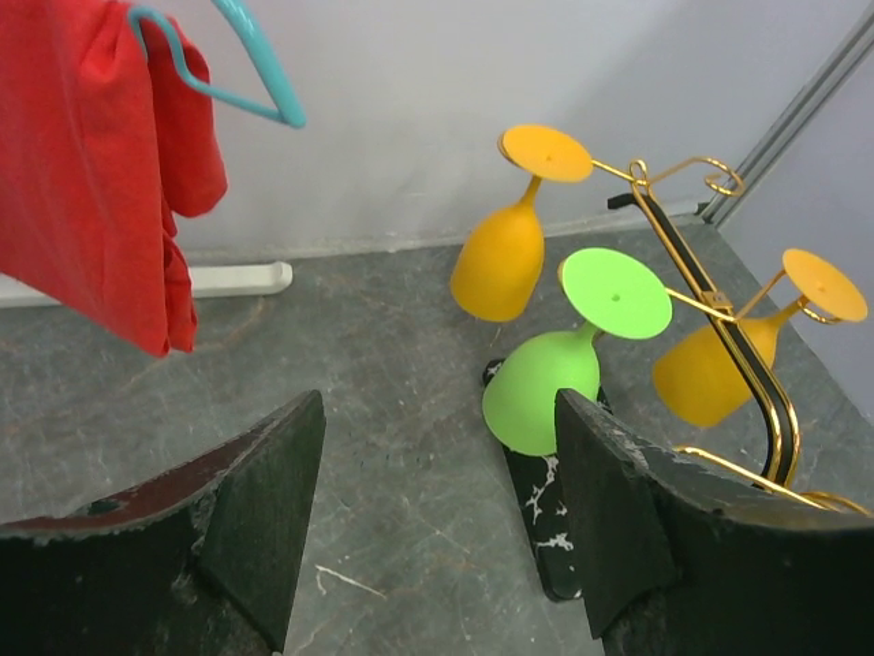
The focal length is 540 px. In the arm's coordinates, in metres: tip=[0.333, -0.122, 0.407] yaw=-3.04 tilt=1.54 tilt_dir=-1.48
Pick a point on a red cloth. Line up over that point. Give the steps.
Red cloth: at (107, 140)
Going straight down, the gripper lands at: (347, 624)
Gap right in the picture ≈ -0.149 m
Gap up in the picture ≈ 0.148 m
Picture right, in the arm's axes = (cos(yaw), sin(yaw)) = (cos(-3.04), sin(-3.04)) = (-0.995, -0.101)
Picture up, in the arm's axes = (-sin(yaw), cos(yaw)) = (0.101, -0.995)
Move = gap right × picture right + gap up × picture up = -0.149 × (-0.995, -0.101) + 0.148 × (0.101, -0.995) = (0.163, -0.132) m
Target = tip + move = (0.333, -0.122) + (0.163, -0.132) = (0.496, -0.254) m
Length of the move = √(0.163² + (-0.132)²) = 0.210 m
Lined up before the move (within 0.02 m)? 0.210 ≥ 0.02, so no
